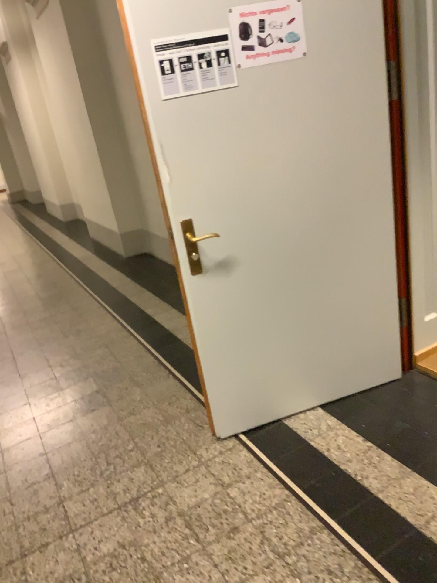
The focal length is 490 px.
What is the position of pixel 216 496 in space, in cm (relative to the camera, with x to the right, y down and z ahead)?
(0, 87, 200)

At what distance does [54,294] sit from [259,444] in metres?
3.32

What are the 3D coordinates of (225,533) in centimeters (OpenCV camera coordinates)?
(3, 93, 182)

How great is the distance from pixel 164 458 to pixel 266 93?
1667 mm

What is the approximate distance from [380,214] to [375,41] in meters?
0.72

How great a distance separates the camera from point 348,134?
2072 mm

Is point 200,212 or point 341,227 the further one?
point 341,227

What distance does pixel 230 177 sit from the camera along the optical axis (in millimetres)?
1980

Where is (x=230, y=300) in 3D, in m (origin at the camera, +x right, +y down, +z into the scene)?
(0.05, 0.07, 2.14)

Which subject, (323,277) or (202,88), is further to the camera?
(323,277)

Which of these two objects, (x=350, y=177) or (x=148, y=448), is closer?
(x=350, y=177)

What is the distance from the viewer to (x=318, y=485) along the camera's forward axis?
195 centimetres

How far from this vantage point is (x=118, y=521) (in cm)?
197

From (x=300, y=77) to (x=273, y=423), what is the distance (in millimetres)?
1560

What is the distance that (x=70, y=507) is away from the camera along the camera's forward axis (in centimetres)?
209

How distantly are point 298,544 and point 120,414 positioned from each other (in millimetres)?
1285

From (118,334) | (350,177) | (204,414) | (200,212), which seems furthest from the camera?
(118,334)

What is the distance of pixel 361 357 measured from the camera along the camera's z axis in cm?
245

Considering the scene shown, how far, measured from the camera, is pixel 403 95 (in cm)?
219

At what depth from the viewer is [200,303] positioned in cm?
210

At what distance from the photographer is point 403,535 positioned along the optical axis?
168 cm

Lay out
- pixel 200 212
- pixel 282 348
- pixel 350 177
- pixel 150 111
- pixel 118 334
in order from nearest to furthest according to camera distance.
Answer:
pixel 150 111 < pixel 200 212 < pixel 350 177 < pixel 282 348 < pixel 118 334

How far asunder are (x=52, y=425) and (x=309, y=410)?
55.5 inches
